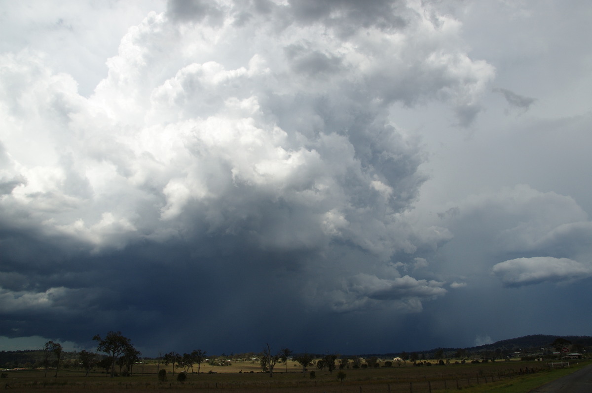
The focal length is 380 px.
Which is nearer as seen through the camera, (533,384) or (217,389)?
(533,384)

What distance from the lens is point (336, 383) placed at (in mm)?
74125

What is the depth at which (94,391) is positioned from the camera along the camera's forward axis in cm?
5800

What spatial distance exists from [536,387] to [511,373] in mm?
39366

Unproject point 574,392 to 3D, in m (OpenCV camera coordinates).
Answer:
(26.71, 18.85, 35.97)

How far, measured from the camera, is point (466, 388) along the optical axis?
149 ft

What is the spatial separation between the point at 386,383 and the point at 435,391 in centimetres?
2735

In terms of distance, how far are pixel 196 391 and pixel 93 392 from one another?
1521 cm

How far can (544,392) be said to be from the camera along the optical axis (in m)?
36.8

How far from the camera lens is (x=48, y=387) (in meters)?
66.8

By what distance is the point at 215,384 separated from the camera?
240 feet

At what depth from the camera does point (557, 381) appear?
49.7 meters

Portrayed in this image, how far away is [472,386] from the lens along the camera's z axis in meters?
47.2

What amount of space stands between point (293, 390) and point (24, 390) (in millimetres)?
41664

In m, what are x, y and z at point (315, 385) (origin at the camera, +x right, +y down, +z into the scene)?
(3.67, 34.80, 68.81)

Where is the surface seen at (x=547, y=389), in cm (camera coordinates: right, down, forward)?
(2645, 2038, 3947)

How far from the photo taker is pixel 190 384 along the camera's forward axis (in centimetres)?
7544

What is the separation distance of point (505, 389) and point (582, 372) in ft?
137

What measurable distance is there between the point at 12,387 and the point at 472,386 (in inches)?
2911
